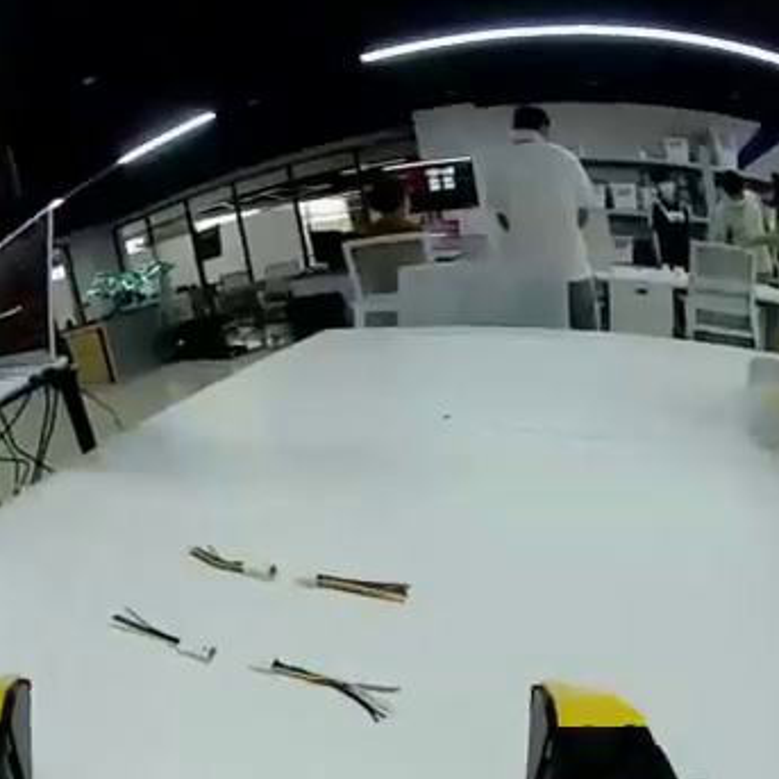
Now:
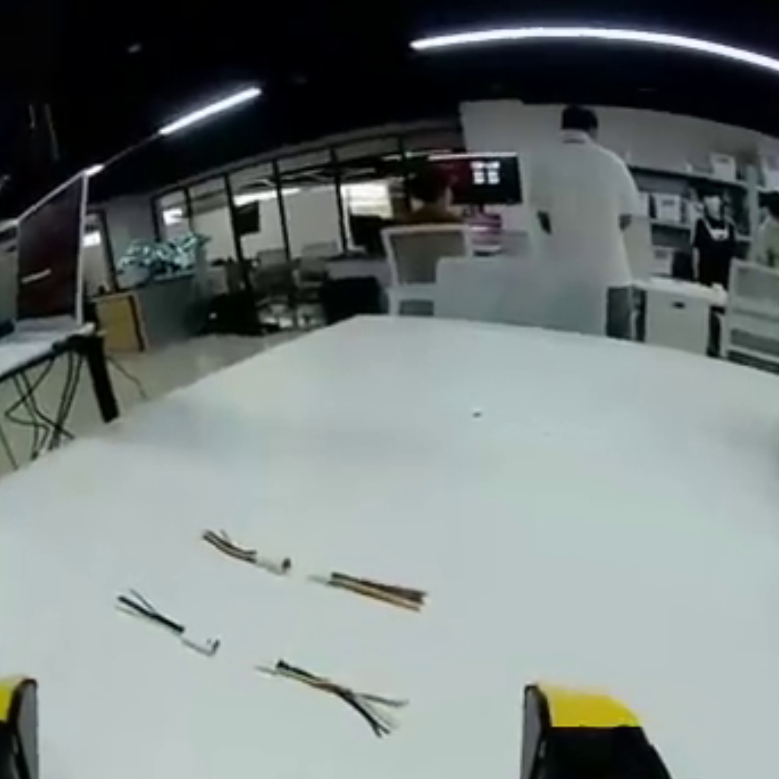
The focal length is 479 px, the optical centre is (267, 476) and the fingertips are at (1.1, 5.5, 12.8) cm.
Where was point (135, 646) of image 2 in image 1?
[130, 659]
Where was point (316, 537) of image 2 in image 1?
[298, 543]
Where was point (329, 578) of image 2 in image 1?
[315, 580]
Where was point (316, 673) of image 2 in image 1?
[312, 669]
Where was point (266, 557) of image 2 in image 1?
[253, 566]
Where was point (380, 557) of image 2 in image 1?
[362, 557]
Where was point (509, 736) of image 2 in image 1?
[515, 733]
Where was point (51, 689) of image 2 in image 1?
[44, 692]
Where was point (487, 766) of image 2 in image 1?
[485, 744]
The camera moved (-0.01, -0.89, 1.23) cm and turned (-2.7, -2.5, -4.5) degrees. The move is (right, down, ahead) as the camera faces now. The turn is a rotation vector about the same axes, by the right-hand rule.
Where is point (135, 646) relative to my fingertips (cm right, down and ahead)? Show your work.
In image 1: (130, 659)
Lens distortion: too large to triangulate
Depth ≈ 29.4 cm
Right of the camera ≈ -8.8 cm
Down from the camera ≈ 11.2 cm
Offset = (right, down, depth) − fingertips = (-8.8, 11.2, 29.4) − (1.1, 5.5, 12.8) = (-9.9, 5.7, 16.6) cm
Between the fingers? no
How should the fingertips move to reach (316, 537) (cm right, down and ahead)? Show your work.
In image 1: (298, 543)
Lens distortion: too large to triangulate
Depth ≈ 37.7 cm
Right of the camera = (x − centre x) × depth ÷ focal length = (316 − 267) × 37.7 ÷ 479 = 3.9 cm
Down from the camera = (y − centre y) × depth ÷ focal length = (537 − 476) × 37.7 ÷ 479 = 4.8 cm
Offset = (right, down, depth) − fingertips = (3.9, 4.8, 37.7) − (1.1, 5.5, 12.8) = (2.8, -0.7, 24.9) cm
Between the fingers? no
